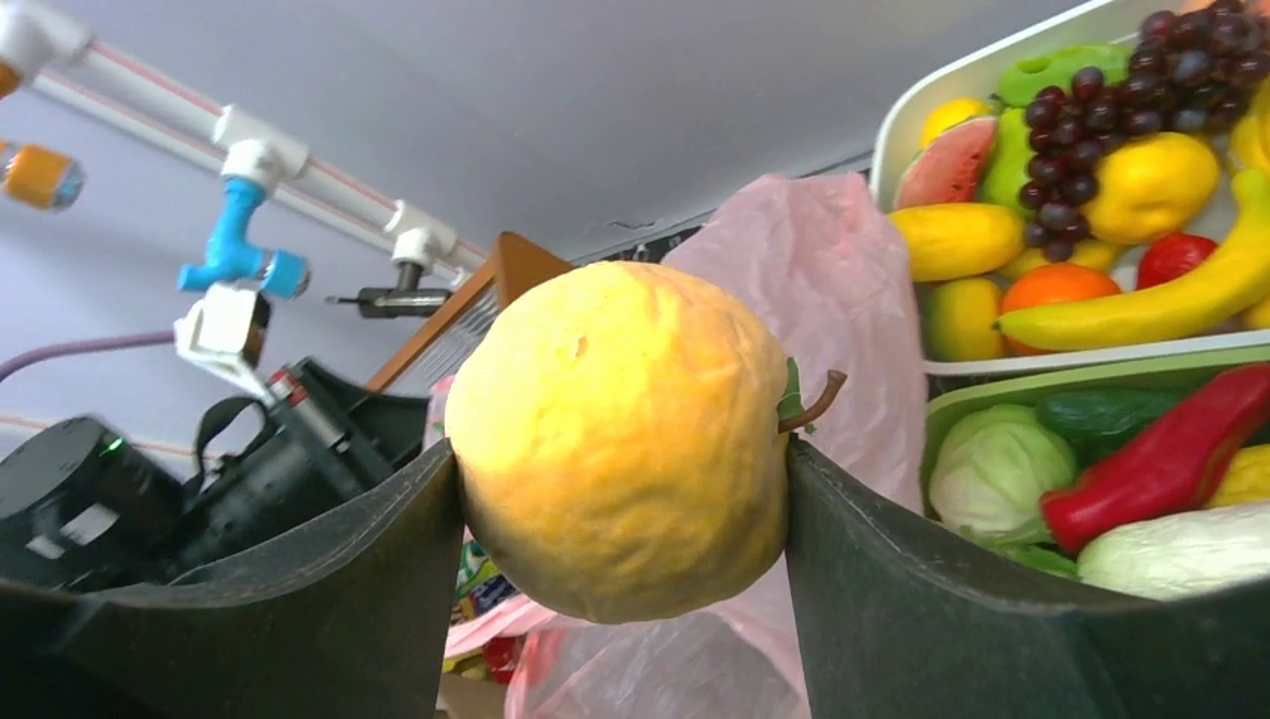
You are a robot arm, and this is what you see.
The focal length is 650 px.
With x counting up from the image's left edge, would assigning the orange at pixel <1061, 280>'s x to the lemon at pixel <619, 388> by mistake give an x that is too small or too large? too large
To avoid crossing, the arm entering from the image's right edge should take which object, the orange at pixel <1061, 280> or the lemon? the orange
Which of the orange at pixel <1061, 280> or the radish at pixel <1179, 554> would a wiper moving downward from the image's top border reach sooner? the orange
